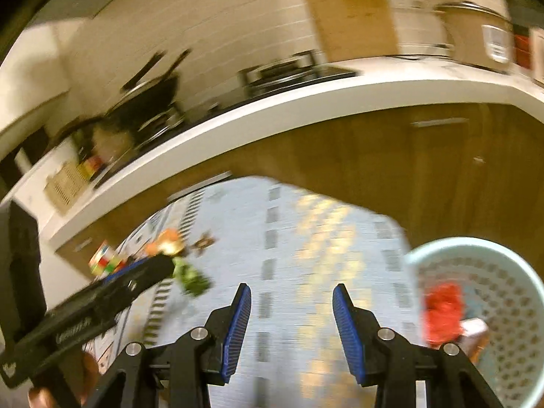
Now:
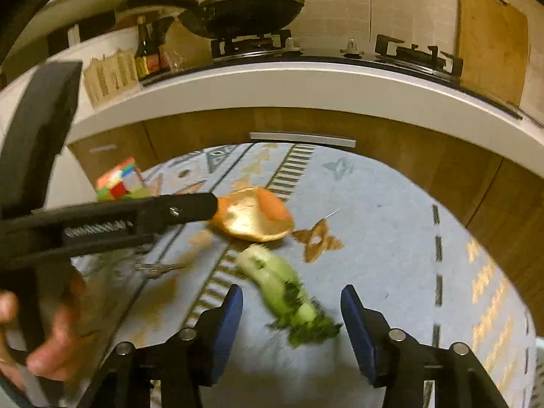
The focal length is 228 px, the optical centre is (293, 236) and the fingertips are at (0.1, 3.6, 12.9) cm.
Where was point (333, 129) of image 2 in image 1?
[213, 170]
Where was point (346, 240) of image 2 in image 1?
[217, 237]
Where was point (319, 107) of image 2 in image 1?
[196, 163]
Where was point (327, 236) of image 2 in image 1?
[208, 239]
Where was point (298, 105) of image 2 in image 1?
[188, 167]
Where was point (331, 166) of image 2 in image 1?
[213, 196]
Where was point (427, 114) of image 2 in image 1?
[267, 126]
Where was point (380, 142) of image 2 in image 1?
[245, 162]
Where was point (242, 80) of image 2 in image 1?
[152, 165]
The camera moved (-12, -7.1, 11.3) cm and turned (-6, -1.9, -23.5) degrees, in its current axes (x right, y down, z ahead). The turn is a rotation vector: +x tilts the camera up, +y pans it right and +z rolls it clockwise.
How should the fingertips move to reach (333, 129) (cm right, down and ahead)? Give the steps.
Match in image 1: (213, 170)
Lens distortion: too large to triangulate
Depth by eye ≈ 26.8 cm
Right of the camera ≈ 5.2 cm
Down from the camera ≈ -13.9 cm
From the fingertips = (right, down, depth) − fingertips = (5.2, -13.9, 26.8) − (0.1, 3.6, 12.9) = (5.1, -17.5, 13.9) cm
Would closing now pinch that exact spot? no
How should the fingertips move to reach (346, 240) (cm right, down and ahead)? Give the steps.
Match in image 1: (217, 237)
Lens distortion: small
Without the rotation = (217, 237) rotated by (6, 1.9, 23.5) degrees = (235, 185)
Shift in x = 235 − 346 = -111 px
Pixels from centre = 235 − 293 = -58 px
Depth = (focal length × move right − pixels from centre × move ahead) / shift = (228 × (-12) − (-58) × 11.3) / (-111) = (-2736 − (-655.4)) / (-111) = -2080.6 / (-111) = 18.7 cm
Right of the camera ≈ 4.5 cm
Down from the camera ≈ 0.3 cm
From the fingertips = (right, down, depth) − fingertips = (4.5, 0.3, 18.7) − (0.1, 3.6, 12.9) = (4.4, -3.3, 5.8) cm
Would closing now pinch that exact spot? no
